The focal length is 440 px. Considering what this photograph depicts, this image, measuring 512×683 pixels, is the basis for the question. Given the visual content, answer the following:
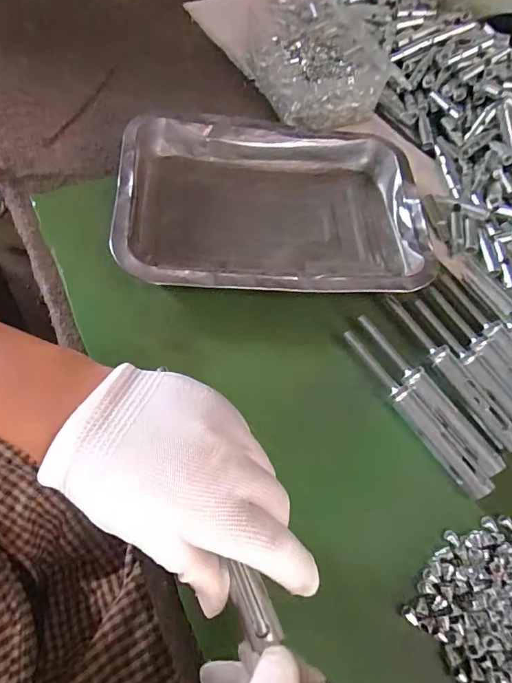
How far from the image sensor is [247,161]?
0.433m

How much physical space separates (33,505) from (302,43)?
1.786ft

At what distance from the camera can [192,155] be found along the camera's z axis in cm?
42.5

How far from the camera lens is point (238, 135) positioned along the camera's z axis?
0.421 m

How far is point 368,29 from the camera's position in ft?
1.779

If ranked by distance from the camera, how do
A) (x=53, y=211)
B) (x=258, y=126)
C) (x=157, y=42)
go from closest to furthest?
(x=53, y=211), (x=258, y=126), (x=157, y=42)

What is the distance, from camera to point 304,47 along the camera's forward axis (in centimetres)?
49.7

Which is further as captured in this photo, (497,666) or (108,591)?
(108,591)

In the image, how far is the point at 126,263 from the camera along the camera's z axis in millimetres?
320

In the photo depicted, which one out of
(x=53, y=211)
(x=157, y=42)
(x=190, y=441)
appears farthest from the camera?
(x=157, y=42)

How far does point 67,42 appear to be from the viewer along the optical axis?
0.525 m

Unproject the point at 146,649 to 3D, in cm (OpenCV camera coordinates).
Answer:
(-8.6, 23.9, 32.4)

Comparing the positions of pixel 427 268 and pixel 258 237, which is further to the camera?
pixel 258 237

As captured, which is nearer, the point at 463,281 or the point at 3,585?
the point at 3,585

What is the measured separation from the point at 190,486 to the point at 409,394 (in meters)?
0.203

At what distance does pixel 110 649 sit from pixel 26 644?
6.3 cm

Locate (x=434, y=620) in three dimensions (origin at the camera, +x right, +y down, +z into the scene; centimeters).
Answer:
(10.5, 16.7, 26.2)

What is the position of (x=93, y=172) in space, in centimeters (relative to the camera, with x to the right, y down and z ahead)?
(-15.6, -15.8, 41.8)

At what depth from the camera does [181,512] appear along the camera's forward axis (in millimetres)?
172

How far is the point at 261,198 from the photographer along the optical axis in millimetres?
423

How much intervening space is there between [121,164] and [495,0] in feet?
1.635

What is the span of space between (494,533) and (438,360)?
0.403 ft

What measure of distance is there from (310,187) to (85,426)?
34.2cm
